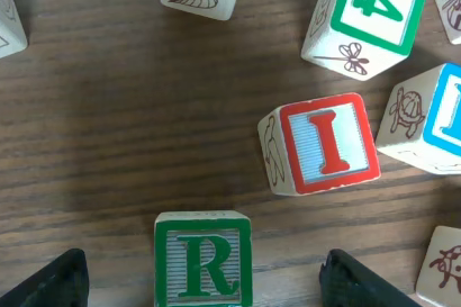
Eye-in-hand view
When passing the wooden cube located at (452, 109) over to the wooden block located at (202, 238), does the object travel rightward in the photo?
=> No.
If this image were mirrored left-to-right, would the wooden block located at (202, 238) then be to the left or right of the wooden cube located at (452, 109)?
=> Right.
